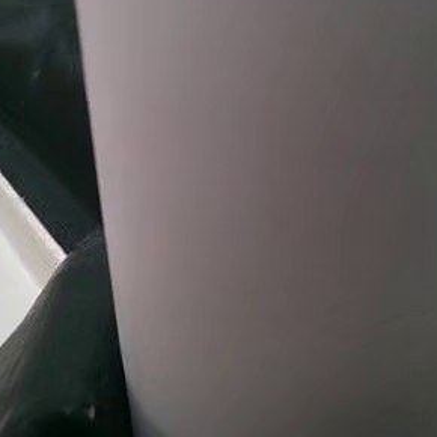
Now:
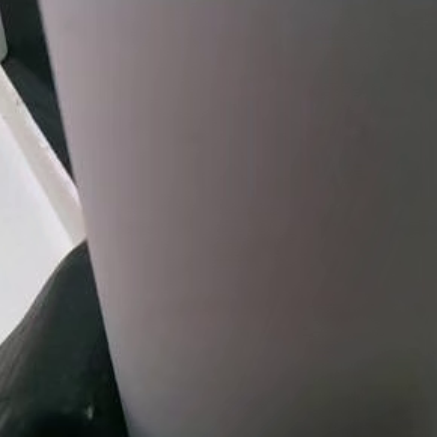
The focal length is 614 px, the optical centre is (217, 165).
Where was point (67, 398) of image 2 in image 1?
on the gripper
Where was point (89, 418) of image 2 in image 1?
on the gripper
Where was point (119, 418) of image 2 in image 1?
on the gripper
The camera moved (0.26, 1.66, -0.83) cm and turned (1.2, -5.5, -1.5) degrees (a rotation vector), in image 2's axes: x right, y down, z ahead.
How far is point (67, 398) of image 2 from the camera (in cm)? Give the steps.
Match in image 1: it moves with the camera, so can't triangulate
Estimated depth ≈ 5.6 cm
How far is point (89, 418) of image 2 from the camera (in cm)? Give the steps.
Match in image 1: it moves with the camera, so can't triangulate
Estimated depth ≈ 5.6 cm
